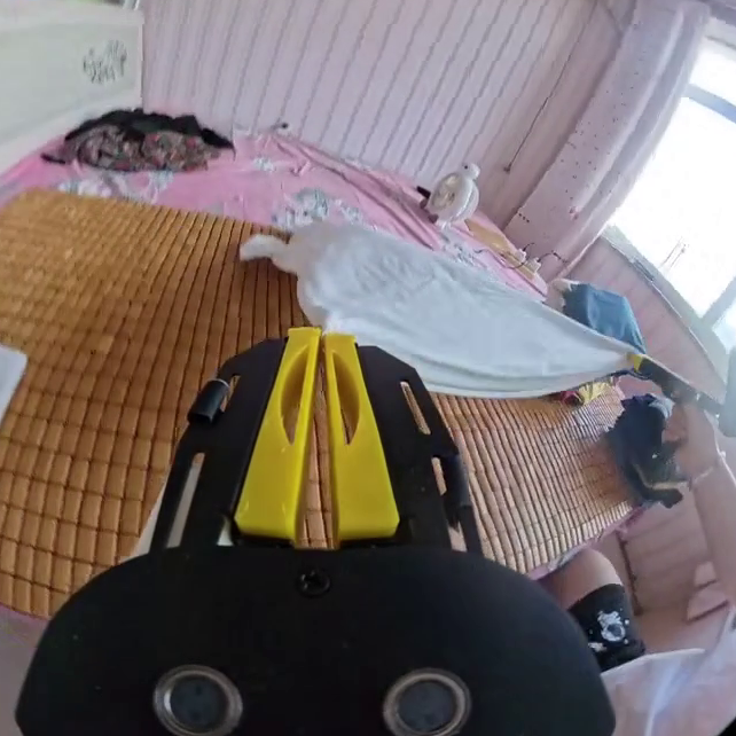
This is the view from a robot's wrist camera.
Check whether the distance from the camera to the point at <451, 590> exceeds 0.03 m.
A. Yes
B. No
A
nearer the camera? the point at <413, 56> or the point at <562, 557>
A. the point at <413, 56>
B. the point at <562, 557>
B
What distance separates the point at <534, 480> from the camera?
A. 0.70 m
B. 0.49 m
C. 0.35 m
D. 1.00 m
A
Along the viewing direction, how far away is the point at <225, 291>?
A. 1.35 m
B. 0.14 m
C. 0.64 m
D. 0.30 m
C
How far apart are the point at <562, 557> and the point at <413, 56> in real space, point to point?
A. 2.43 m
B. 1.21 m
A
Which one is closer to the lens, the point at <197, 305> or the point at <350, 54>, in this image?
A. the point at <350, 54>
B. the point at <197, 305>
B
